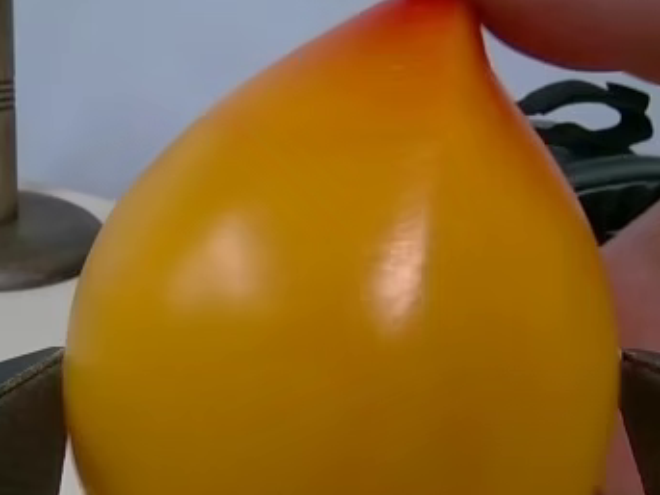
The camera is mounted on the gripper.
**Question:** What is the distance between point (4, 247) and the fruit located at (343, 334), measured point to point, in cm? Not visible? Then just say "missing".
**Answer:** Around 47.4 cm

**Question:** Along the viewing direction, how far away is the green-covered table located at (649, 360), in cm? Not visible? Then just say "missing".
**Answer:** missing

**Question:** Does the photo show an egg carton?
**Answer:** No

**Question:** Find the distance between point (389, 93) and point (418, 193). (Unit: cm)
**Answer:** Around 1.4 cm

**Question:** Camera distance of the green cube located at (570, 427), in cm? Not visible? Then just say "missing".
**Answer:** missing

